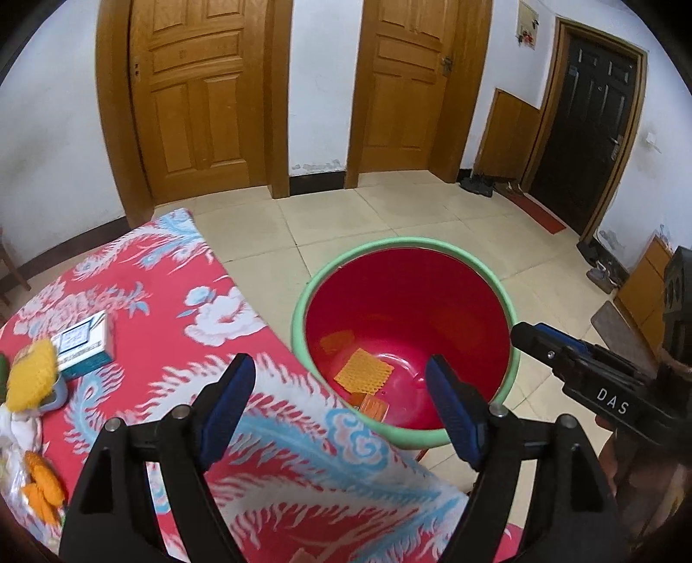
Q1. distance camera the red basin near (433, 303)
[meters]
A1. 0.376

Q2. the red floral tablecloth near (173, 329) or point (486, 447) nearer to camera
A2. point (486, 447)

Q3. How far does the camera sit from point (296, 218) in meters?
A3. 1.326

